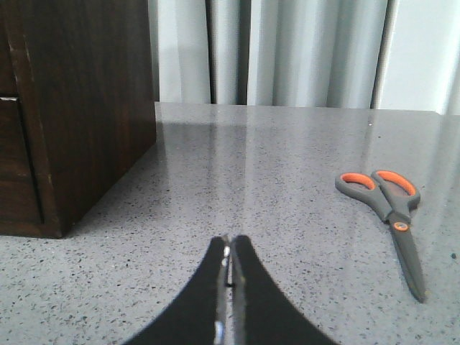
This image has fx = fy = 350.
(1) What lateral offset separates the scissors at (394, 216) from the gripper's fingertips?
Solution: 0.145 m to the right
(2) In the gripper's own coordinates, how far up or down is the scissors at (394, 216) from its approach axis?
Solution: 0.082 m down
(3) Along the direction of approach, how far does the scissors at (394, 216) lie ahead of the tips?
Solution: 0.176 m
